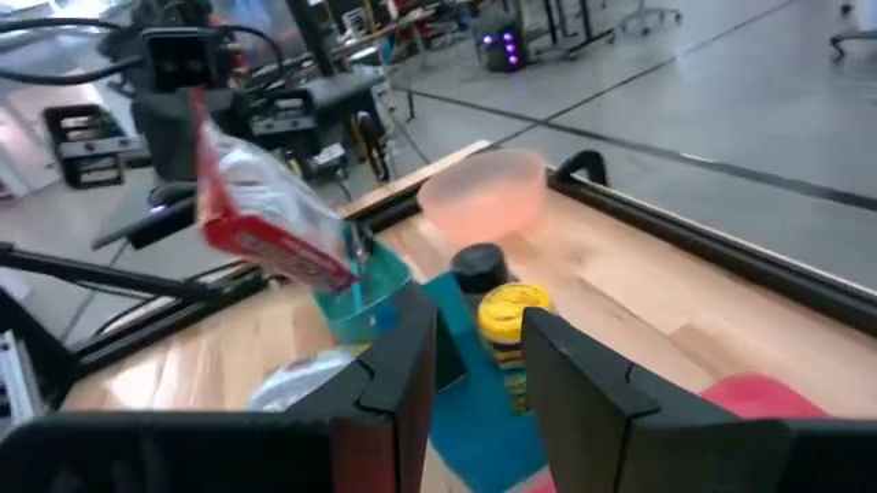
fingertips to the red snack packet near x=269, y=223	172 mm.
